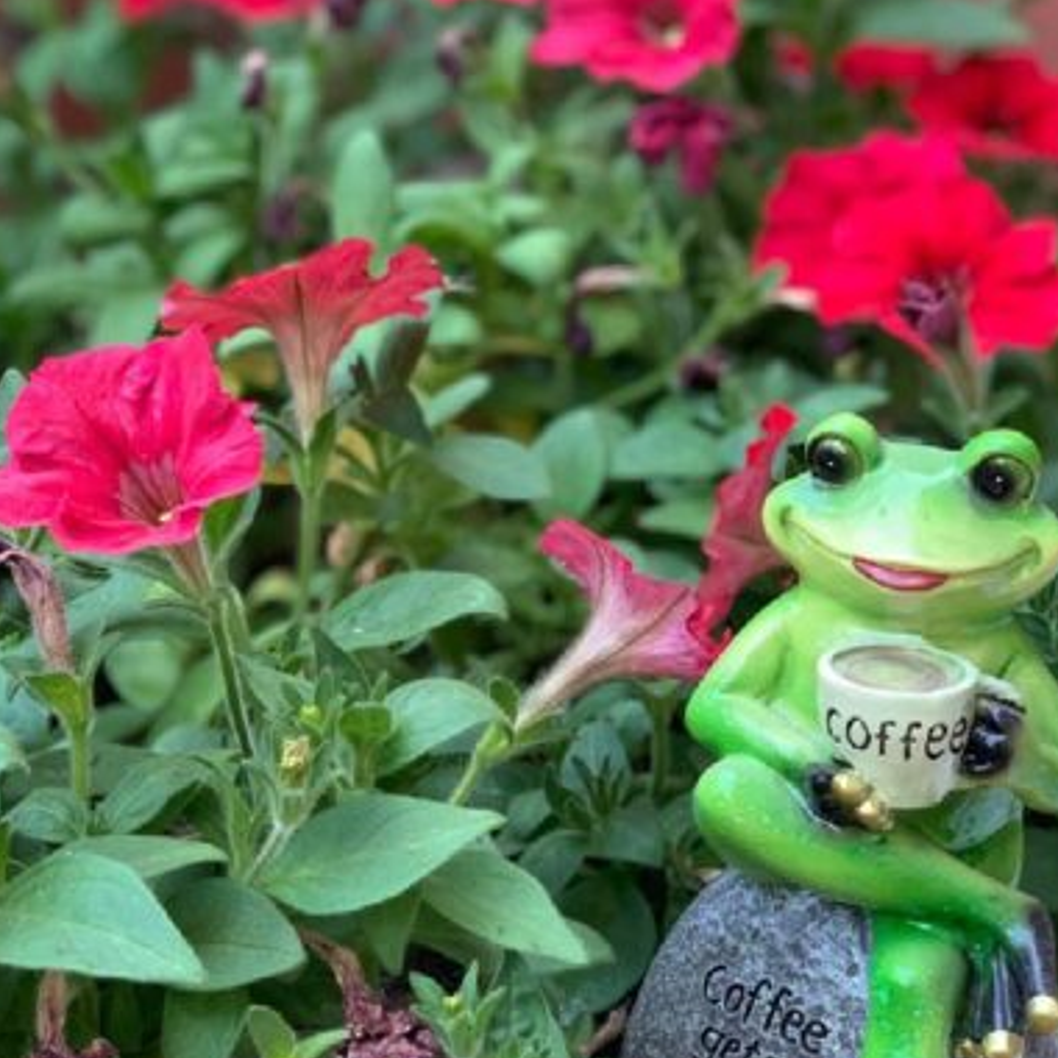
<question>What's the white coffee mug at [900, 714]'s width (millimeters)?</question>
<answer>About 27 millimeters</answer>
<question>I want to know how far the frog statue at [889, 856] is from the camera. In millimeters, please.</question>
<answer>About 655 millimeters</answer>
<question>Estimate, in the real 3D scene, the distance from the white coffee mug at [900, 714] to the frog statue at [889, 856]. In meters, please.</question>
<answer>About 0.031 meters</answer>
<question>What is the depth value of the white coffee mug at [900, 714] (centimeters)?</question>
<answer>About 63.6 centimeters</answer>
